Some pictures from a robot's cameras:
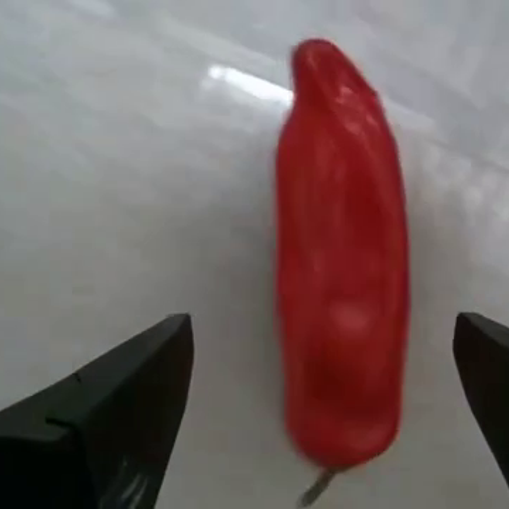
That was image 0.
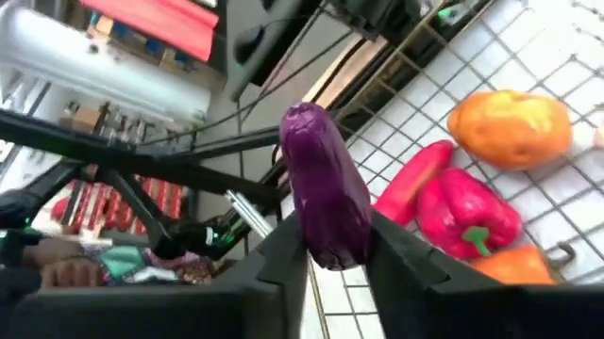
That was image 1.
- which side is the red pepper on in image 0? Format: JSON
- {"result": "right"}
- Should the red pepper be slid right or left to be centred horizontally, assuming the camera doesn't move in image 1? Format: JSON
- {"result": "left"}
